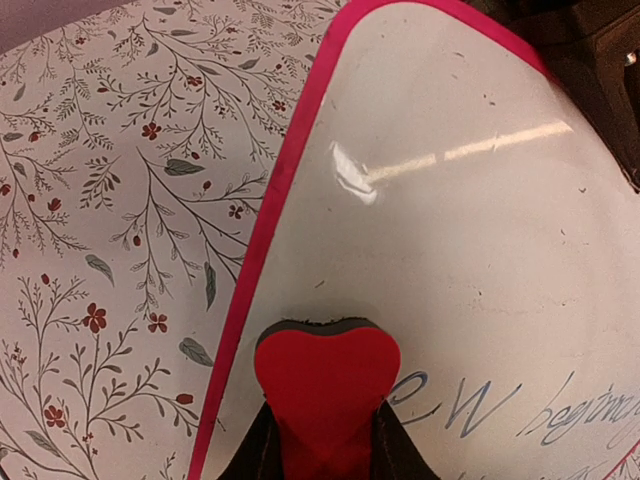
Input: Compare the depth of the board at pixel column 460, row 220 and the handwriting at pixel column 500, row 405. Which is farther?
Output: The more distant is the handwriting.
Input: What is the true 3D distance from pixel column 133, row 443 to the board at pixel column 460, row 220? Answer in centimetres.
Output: Close to 22.6 cm.
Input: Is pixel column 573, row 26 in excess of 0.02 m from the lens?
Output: Yes.
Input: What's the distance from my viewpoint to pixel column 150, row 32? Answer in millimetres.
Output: The depth is 309 mm.
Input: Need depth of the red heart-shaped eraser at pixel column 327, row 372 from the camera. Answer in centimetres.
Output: Depth: 8.0 cm.
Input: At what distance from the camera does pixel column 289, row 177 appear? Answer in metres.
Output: Roughly 0.085 m from the viewpoint.
